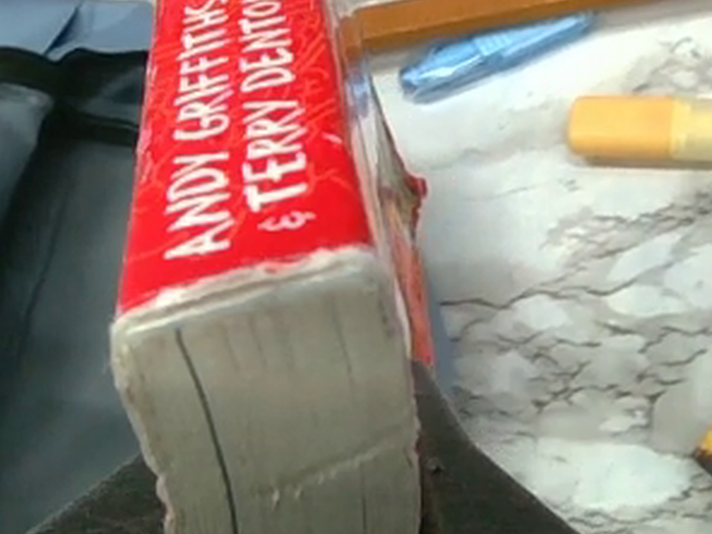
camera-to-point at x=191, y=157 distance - 3 in
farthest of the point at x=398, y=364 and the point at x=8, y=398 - the point at x=8, y=398
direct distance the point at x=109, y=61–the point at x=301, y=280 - 17 in
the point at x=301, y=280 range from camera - 3 in
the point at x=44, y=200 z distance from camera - 19 in
